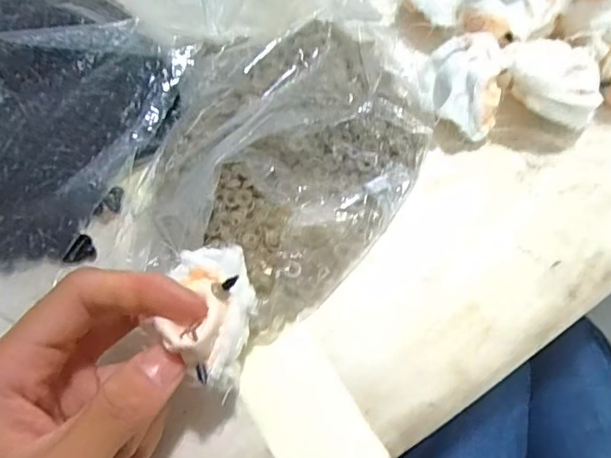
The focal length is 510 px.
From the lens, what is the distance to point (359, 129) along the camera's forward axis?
0.28 m

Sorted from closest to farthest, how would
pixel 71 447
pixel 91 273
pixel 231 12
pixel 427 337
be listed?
pixel 71 447 → pixel 91 273 → pixel 427 337 → pixel 231 12

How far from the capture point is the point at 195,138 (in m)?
0.28

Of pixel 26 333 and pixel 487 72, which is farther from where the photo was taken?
pixel 487 72

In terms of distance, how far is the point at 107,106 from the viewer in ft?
0.96

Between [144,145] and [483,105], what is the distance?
0.18 meters

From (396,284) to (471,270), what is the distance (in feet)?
0.12

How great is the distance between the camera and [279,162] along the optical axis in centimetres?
28.5

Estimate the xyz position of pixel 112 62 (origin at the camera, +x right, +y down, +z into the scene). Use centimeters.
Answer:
(-11.2, -9.7, 29.7)

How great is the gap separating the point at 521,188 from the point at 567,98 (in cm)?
4.9

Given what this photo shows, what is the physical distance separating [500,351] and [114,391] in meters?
0.17

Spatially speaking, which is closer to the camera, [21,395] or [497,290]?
[21,395]

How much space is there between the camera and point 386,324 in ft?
0.83

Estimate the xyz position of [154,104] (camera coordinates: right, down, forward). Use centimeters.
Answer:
(-8.5, -7.0, 28.6)

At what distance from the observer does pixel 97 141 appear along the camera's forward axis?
11.40 inches

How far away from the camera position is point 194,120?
11.25 inches

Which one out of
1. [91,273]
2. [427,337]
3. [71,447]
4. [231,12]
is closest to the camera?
[71,447]

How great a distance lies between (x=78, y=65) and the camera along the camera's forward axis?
11.70 inches

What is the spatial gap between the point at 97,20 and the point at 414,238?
224mm

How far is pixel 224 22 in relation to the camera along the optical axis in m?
0.29

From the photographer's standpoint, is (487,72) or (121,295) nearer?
(121,295)

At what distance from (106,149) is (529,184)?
9.16 inches

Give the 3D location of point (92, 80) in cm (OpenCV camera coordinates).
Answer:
(-12.4, -8.7, 29.7)
